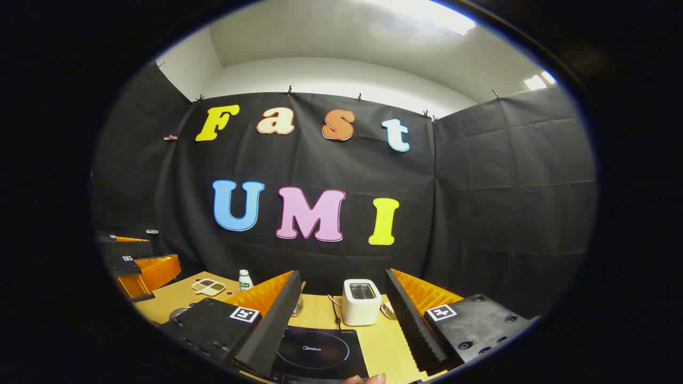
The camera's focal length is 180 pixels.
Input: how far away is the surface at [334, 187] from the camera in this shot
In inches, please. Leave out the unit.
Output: 37.8
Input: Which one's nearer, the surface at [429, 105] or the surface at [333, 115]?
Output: surface at [333, 115]
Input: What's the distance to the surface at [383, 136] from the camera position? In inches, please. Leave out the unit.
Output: 41.4
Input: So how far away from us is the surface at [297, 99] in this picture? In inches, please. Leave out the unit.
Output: 39.5
